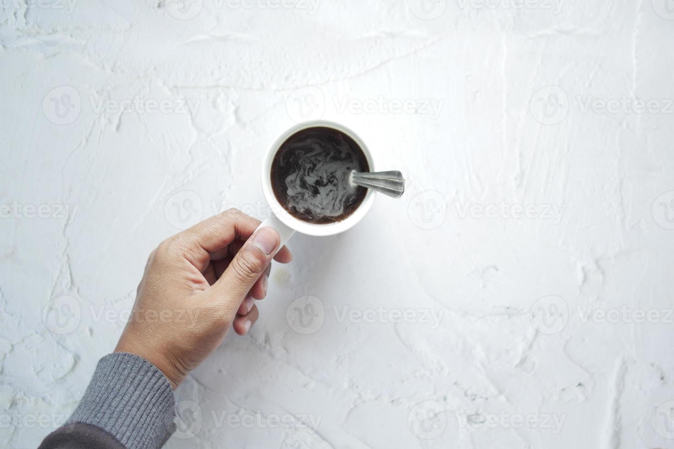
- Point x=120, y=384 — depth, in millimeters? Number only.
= 396
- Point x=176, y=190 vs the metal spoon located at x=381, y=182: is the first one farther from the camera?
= yes
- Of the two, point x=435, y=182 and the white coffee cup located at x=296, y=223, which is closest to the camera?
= white coffee cup located at x=296, y=223
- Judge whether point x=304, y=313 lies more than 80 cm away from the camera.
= no
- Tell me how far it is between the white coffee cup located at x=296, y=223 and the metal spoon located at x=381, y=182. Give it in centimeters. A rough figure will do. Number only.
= 6
